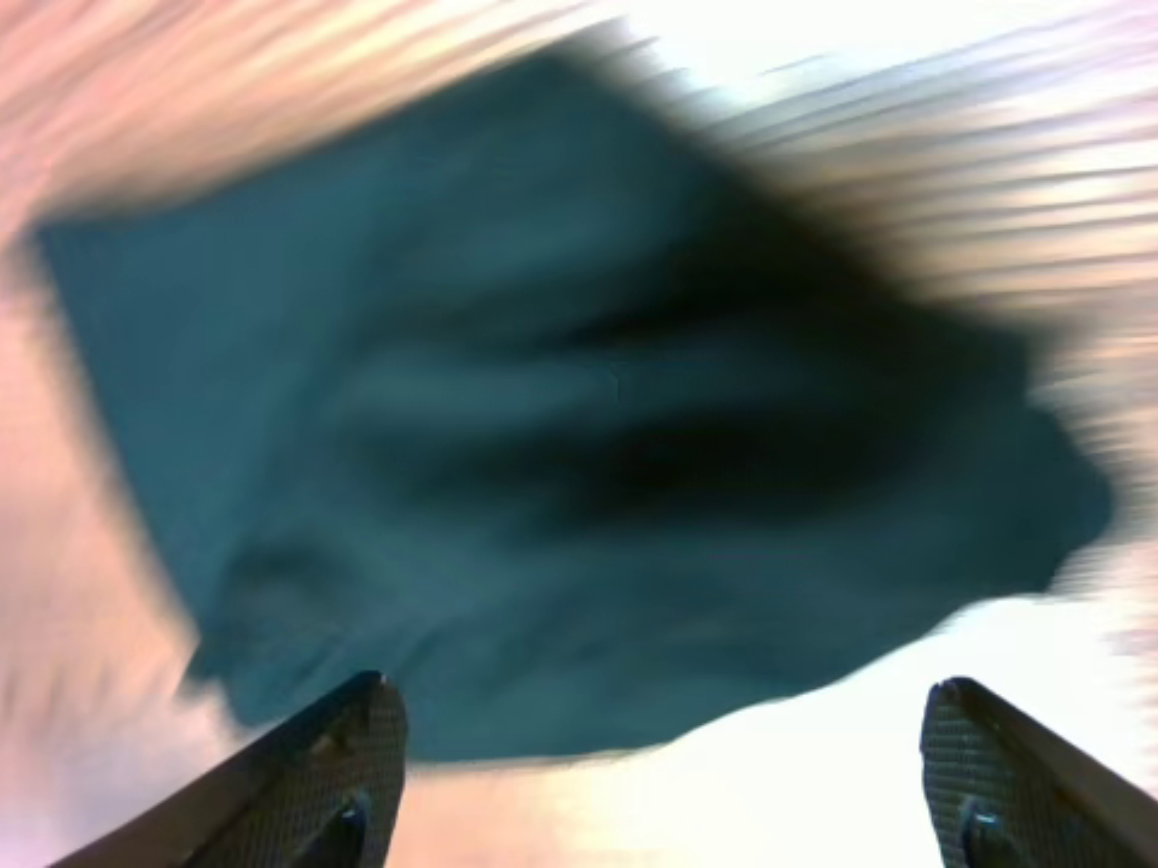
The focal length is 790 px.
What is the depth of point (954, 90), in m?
0.197
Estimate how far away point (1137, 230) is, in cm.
20.0
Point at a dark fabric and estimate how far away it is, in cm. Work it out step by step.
Location: (568, 461)
Endpoints: (475, 80), (696, 724)
Span in pixels = sqrt((696 - 475)^2 + (724 - 80)^2) = 681 px
Actual span: about 22.9 cm
Depth = focal length * actual span / span in pixels = 790 * 22.9 / 681 = 26.6 cm
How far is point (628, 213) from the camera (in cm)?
22.6
